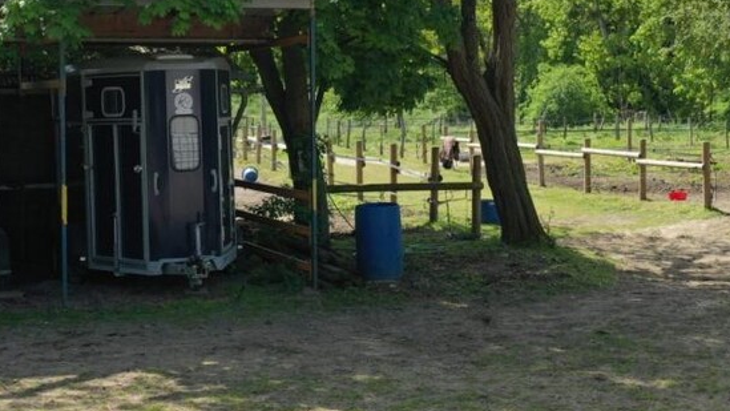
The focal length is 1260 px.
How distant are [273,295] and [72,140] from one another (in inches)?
116

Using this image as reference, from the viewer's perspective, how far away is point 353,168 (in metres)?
30.6

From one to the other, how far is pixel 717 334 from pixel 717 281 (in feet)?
10.2

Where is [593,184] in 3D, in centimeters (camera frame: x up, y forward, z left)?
(44, 2551, -467)

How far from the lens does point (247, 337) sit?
10.9 m

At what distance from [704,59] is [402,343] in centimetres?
2476

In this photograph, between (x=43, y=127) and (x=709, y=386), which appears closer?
(x=709, y=386)

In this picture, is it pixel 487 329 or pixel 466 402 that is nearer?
pixel 466 402

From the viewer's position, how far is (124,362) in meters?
9.91

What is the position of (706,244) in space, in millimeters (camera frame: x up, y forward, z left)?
(-521, 16992, -4643)

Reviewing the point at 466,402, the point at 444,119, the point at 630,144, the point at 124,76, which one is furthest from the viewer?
the point at 444,119

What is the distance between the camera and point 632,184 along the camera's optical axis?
2511 centimetres

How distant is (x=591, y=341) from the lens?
34.5 ft

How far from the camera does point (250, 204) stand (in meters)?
22.3

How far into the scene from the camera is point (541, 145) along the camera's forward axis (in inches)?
1058

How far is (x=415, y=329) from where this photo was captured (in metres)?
11.3

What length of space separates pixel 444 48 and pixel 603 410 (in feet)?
23.7

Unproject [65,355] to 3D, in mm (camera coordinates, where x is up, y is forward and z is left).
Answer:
(-1187, 10193, 2378)

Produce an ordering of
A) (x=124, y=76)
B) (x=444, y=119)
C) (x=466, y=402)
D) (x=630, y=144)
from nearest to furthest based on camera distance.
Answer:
(x=466, y=402) → (x=124, y=76) → (x=630, y=144) → (x=444, y=119)

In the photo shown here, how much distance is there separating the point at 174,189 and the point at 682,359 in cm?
541

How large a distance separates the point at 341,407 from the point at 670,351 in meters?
3.13

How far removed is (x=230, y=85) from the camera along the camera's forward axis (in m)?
13.4
